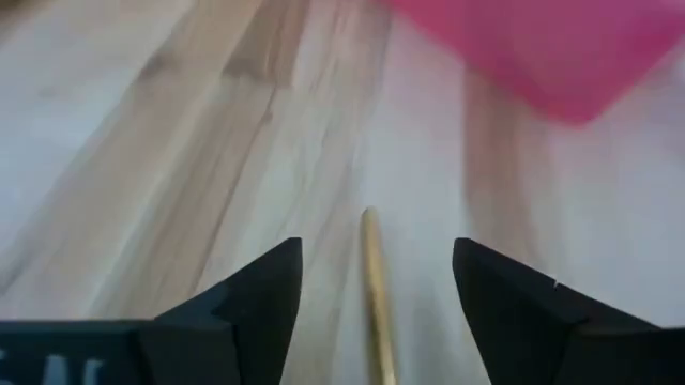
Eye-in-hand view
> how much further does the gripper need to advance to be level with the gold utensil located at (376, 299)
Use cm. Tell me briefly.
Looks like 1 cm.
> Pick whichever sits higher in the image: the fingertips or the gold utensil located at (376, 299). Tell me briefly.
The fingertips are higher in the image.
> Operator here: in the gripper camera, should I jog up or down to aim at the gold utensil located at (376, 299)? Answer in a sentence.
Camera frame says down.
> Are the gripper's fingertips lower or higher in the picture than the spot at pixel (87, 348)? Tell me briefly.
In the picture, the gripper's fingertips appear higher than the spot at pixel (87, 348).
